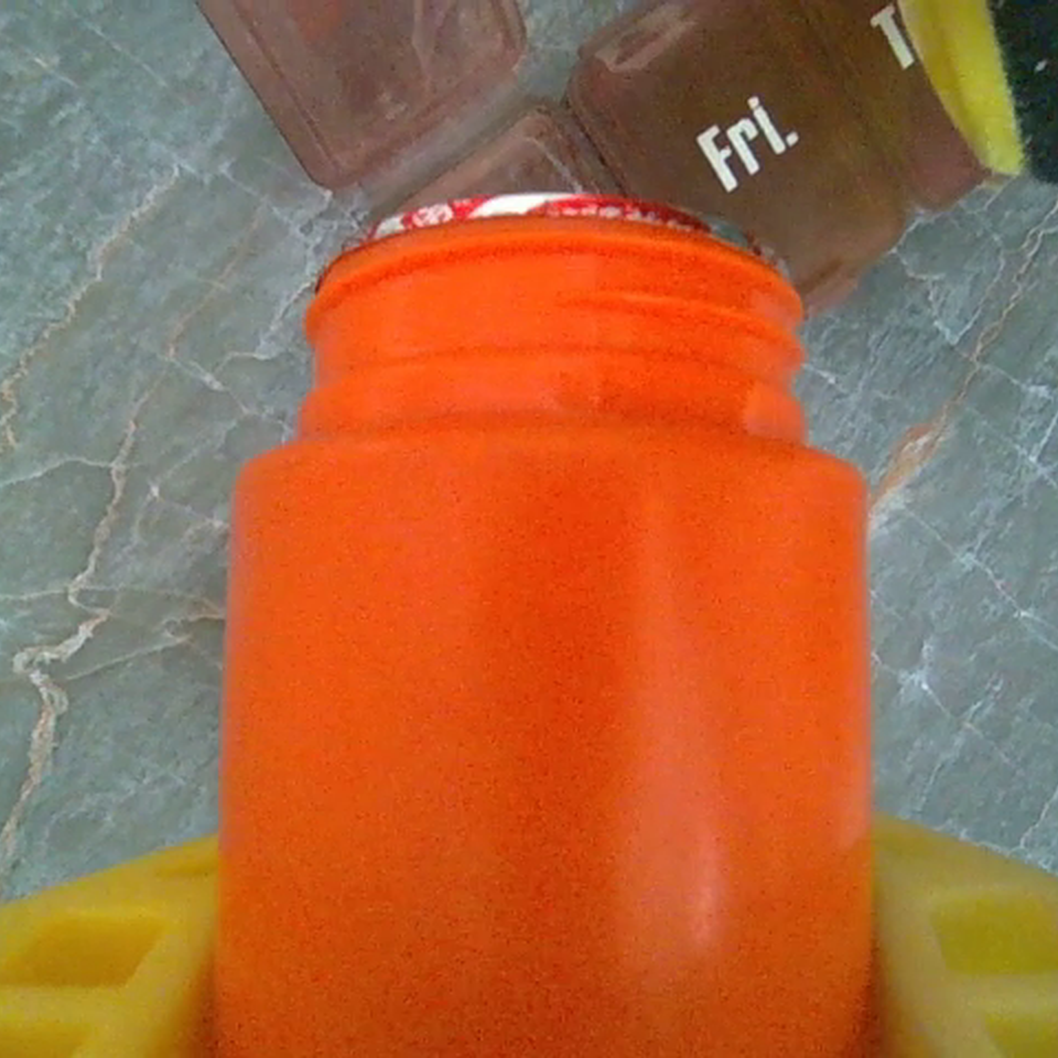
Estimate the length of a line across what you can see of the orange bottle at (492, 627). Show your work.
True size ≈ 4.8 cm
Endpoints: (230, 627), (865, 627)
Size in pixels = 865 − 230 = 635 px
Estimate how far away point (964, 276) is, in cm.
13.1
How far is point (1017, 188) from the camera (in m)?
0.13
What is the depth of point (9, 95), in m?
0.10
